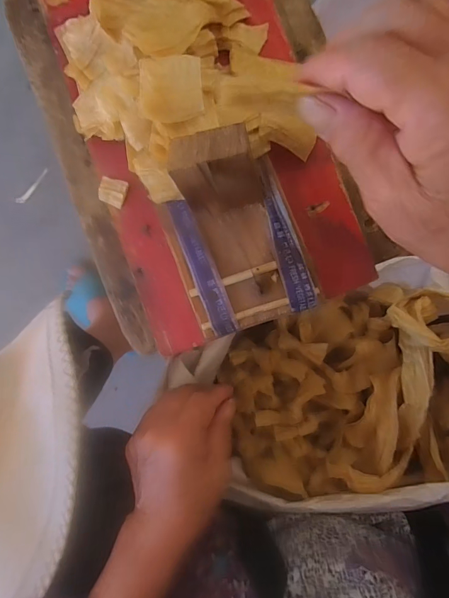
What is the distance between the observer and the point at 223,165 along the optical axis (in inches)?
7.57

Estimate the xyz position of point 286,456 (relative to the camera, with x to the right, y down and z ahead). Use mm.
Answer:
(64, 161, 375)

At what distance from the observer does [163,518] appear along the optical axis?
0.883 ft

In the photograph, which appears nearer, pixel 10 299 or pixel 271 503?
pixel 271 503

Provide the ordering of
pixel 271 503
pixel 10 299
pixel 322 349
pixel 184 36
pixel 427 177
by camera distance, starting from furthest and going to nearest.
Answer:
1. pixel 10 299
2. pixel 322 349
3. pixel 271 503
4. pixel 184 36
5. pixel 427 177

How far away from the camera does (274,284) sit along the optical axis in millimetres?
249

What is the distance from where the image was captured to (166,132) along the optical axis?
0.763 ft

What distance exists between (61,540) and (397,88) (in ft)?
1.139

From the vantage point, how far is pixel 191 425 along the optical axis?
0.911ft

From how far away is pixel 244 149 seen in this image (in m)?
0.184

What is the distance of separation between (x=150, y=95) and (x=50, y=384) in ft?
0.761

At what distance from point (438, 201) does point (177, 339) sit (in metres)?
0.194

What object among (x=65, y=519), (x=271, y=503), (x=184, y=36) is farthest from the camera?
(x=271, y=503)

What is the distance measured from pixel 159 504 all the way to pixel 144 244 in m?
0.195

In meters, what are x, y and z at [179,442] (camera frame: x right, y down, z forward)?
(-0.034, 0.107, 0.272)

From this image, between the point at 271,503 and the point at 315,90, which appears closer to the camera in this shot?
the point at 315,90

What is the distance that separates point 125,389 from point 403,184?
73.3 cm

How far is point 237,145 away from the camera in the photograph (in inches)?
7.20

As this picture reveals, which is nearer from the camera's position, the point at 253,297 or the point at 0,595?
the point at 253,297

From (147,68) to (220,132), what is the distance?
80 millimetres

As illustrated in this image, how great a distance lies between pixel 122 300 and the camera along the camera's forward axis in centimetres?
29.8

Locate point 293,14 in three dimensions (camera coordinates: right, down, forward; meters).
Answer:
(0.052, -0.215, 0.280)

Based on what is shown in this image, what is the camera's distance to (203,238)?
0.253 metres
